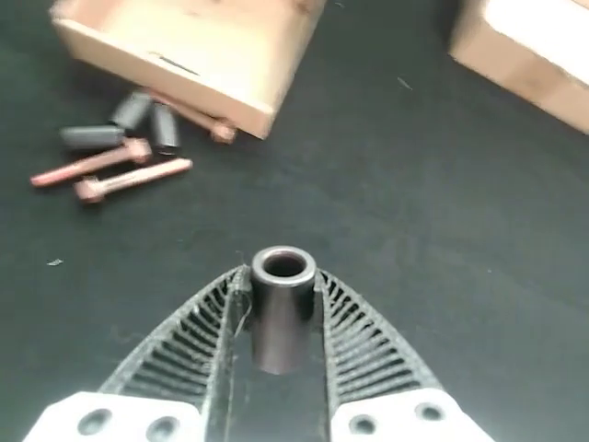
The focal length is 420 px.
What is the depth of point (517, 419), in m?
0.334
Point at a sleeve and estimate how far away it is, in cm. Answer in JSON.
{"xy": [281, 305], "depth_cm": 12.1}
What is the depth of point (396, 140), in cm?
38.9
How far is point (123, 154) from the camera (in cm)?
30.7
